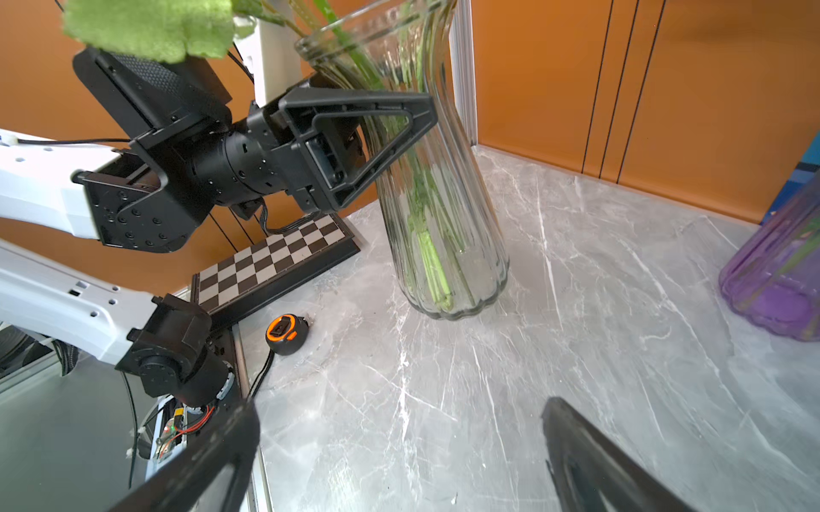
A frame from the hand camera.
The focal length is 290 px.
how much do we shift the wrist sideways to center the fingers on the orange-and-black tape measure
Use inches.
6.5 inches left
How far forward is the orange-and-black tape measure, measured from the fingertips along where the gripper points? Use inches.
about 10.5 inches
